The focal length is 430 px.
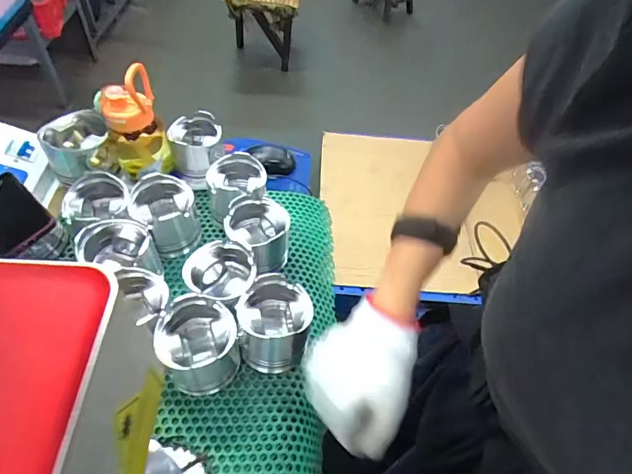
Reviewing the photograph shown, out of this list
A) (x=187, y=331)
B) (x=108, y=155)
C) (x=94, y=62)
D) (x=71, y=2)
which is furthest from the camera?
(x=94, y=62)

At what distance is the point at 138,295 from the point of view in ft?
1.92

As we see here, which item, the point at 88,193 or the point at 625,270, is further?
the point at 88,193

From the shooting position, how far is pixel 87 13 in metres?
2.14

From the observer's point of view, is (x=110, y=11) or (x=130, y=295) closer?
(x=130, y=295)

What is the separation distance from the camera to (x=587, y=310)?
21.3 centimetres

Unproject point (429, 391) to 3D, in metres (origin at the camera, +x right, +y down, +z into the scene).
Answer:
(0.135, 0.184, 0.512)

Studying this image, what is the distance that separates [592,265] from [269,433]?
16.73 inches

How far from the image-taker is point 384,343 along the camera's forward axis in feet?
1.31

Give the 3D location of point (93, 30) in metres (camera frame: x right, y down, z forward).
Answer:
(-1.150, -1.066, 2.226)

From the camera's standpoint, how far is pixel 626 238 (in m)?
0.20

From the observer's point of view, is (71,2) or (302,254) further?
(71,2)

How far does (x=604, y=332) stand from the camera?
0.21 metres

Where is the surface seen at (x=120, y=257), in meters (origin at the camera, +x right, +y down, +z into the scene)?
(-0.284, 0.029, 0.627)

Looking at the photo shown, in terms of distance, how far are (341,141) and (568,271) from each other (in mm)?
1635

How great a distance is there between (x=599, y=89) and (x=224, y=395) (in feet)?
1.63

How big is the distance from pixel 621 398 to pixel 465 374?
0.24 meters

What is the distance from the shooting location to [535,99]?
10.37 inches

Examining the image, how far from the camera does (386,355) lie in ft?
1.30

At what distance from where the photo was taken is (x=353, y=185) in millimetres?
1786

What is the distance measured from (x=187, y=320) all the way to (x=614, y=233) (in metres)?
0.48

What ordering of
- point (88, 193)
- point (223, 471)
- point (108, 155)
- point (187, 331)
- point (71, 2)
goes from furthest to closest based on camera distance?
point (71, 2), point (108, 155), point (88, 193), point (187, 331), point (223, 471)

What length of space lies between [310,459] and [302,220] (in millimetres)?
377
